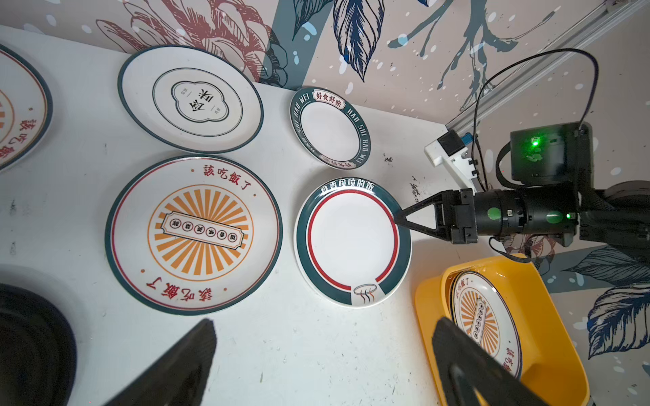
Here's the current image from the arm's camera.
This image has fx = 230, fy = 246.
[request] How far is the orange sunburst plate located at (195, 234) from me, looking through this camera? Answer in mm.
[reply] 269 millimeters.
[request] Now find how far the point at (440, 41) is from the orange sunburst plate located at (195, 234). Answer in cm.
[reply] 56.7 centimeters.
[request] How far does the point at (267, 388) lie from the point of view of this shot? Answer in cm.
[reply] 24.8 centimeters.
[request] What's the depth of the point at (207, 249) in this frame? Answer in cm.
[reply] 26.9 centimeters.
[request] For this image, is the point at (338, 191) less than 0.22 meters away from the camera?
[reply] No.
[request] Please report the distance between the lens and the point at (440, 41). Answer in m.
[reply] 0.479 meters.
